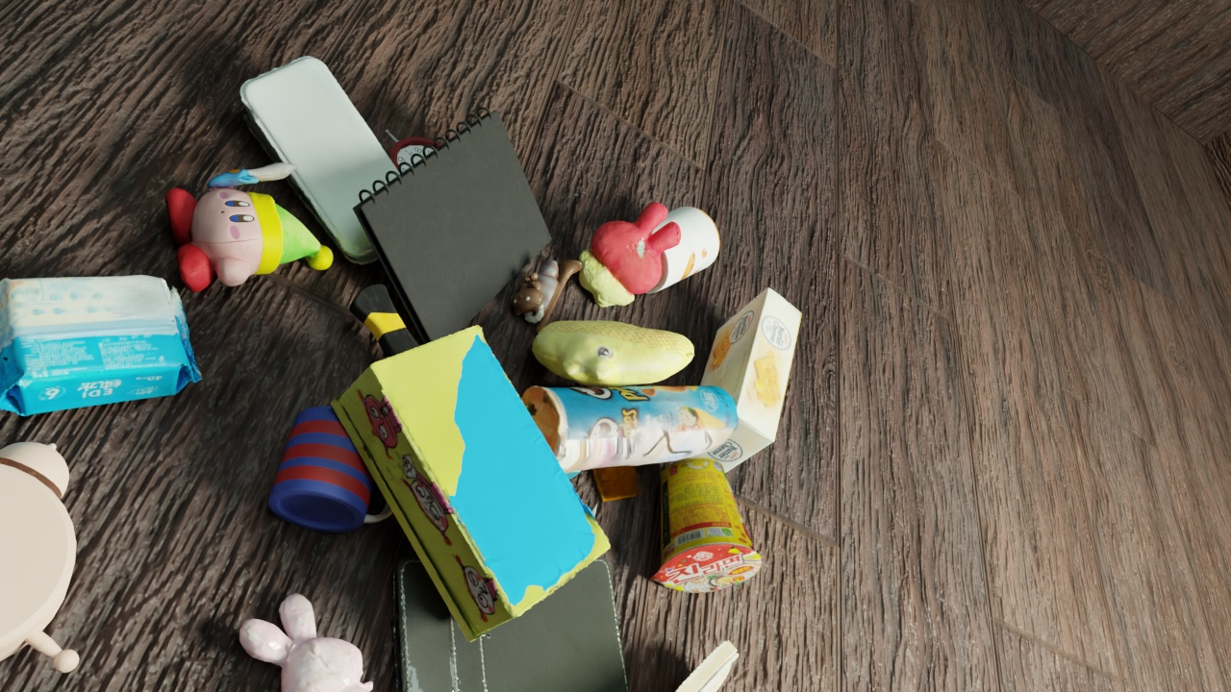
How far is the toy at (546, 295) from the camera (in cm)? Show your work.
Endpoints: (570, 259), (530, 324)
Physical size: about 8.4 cm
Size in the image = sqrt((570 - 530)^2 + (324 - 259)^2) = 76 px
Focal length: about 880 px
Depth = focal length * physical size / size in the image = 880 * 8.4 / 76 = 97.3 cm
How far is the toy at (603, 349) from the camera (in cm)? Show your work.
Endpoints: (532, 353), (695, 353)
Physical size: about 16.5 cm
Size in the image = 695 - 532 = 163 px
Depth = focal length * physical size / size in the image = 880 * 16.5 / 163 = 89.1 cm
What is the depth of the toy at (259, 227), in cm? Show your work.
Endpoints: (180, 277), (330, 249)
Physical size: about 13.7 cm
Size in the image = sqrt((330 - 180)^2 + (277 - 249)^2) = 153 px
Depth = focal length * physical size / size in the image = 880 * 13.7 / 153 = 78.8 cm
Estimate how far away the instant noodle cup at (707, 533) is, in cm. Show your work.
Endpoints: (704, 458), (704, 591)
Physical size: about 13.5 cm
Size in the image = 591 - 458 = 133 px
Depth = focal length * physical size / size in the image = 880 * 13.5 / 133 = 89.3 cm
